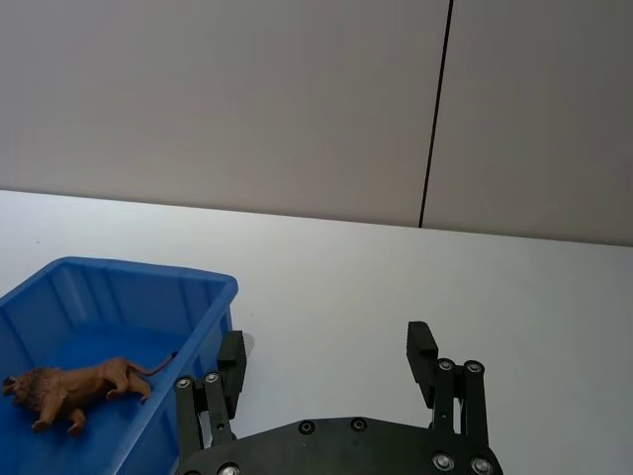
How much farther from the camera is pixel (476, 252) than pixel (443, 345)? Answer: 131 mm.
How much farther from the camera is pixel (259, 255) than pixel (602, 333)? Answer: 119 mm.
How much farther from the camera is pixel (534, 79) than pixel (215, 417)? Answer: 292 mm.
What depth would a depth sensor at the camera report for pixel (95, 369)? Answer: 297 mm.
